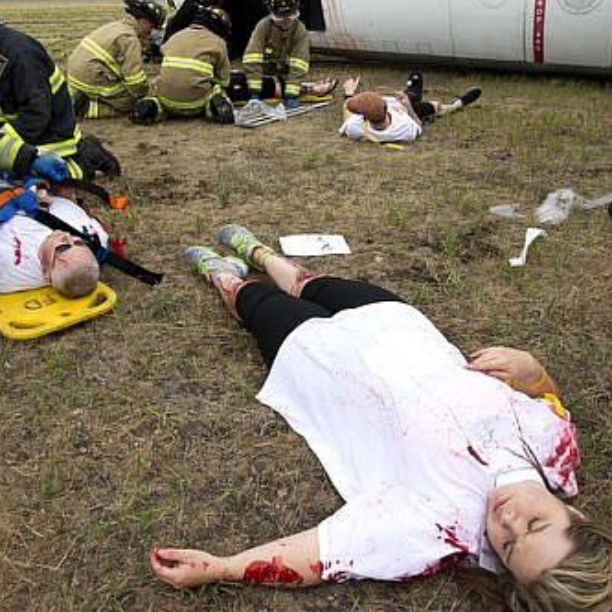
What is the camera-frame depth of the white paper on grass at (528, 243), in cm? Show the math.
Opposite edges: (539, 227), (512, 267)
True size parallel to the image plane ~ 31.2 cm
Size in pixels = sqrt((539 - 512)**2 + (267 - 227)**2) = 48 px
Focal length ~ 630 px
Distance from the camera = focal length * true size / size in pixels = 630 * 31.2 / 48 = 409.5 cm
